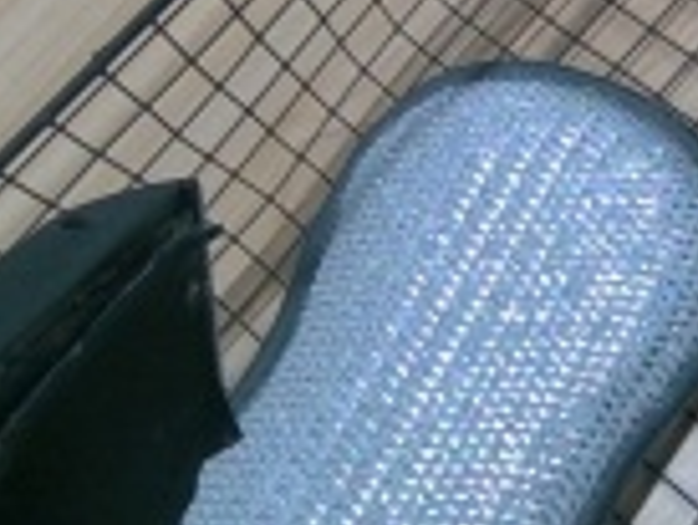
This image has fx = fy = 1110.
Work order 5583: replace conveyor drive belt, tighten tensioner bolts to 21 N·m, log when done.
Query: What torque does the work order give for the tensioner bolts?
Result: 21 N·m
Query: What's the camera depth reading for the silvery oval scouring sponge near (455, 415)? Write numbers in words.
Result: Twenty-three centimetres.
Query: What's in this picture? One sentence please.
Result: A close-up of a shiny, silvery-blue textured pad with rounded ends and a dark edge, lying on a black wire grid, with a dark gripper finger at the left.
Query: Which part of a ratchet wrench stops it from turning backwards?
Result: The pawl
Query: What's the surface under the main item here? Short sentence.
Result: It's on a black wire grid with a pale, wood-like surface beneath.
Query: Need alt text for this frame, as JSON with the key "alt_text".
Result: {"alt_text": "Wrist-camera view of a shimmering silvery-blue pad with a dark rim, next to a black gripper finger"}
